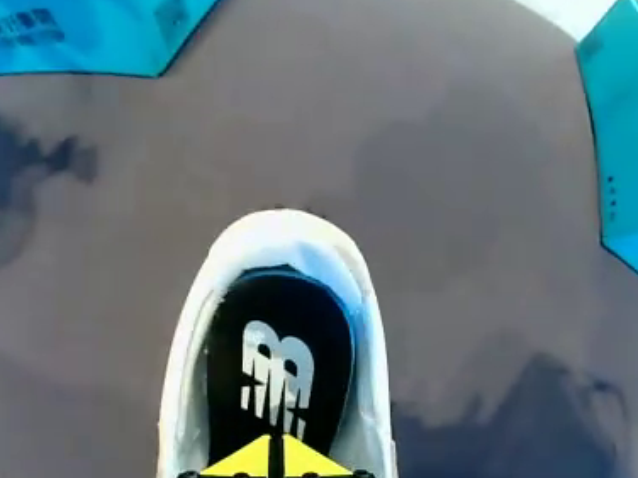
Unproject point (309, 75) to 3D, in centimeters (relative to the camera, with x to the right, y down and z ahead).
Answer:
(-0.4, -13.2, 26.5)

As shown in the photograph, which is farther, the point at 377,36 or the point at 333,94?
the point at 377,36

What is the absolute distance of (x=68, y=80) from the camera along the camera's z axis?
25.1 centimetres

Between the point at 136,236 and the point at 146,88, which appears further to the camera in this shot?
the point at 146,88

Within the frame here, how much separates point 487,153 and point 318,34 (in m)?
0.173

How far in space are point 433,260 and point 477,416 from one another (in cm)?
11.1

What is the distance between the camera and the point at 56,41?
0.207m

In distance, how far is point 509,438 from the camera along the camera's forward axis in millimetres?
202

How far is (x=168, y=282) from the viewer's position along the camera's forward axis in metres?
0.209

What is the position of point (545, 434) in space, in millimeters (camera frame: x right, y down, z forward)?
(182, 138, 205)

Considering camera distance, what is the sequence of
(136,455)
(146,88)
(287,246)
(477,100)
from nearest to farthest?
(287,246) → (136,455) → (146,88) → (477,100)

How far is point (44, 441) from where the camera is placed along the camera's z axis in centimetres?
16.6

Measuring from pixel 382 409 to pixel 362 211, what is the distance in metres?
0.140

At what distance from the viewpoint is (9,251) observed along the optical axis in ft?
0.666

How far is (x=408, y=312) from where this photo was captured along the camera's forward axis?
21.9cm

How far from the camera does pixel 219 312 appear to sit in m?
0.127

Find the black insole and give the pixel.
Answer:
(280, 356)

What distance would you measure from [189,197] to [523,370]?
0.868 ft
